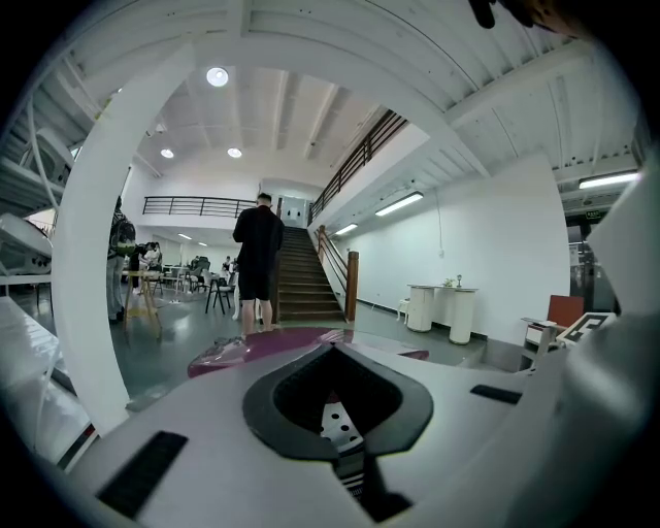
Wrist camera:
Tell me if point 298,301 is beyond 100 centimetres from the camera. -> yes
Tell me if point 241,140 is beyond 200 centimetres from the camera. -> yes
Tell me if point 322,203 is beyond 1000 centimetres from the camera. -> no
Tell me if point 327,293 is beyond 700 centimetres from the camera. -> no
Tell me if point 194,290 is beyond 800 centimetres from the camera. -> no
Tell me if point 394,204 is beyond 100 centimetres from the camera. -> yes
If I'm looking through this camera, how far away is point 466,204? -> about 192 centimetres
